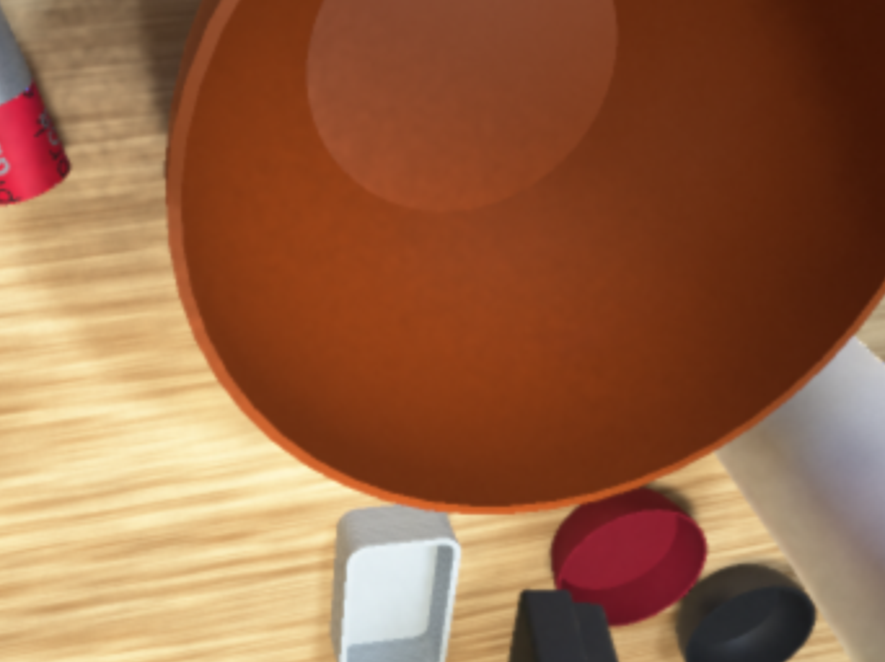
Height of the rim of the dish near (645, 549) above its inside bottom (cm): 1.7
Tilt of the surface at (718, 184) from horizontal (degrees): 60
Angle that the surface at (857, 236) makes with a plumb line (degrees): 5
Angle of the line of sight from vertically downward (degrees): 37
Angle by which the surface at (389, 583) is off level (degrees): 0
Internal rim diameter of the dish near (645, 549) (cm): 6.2
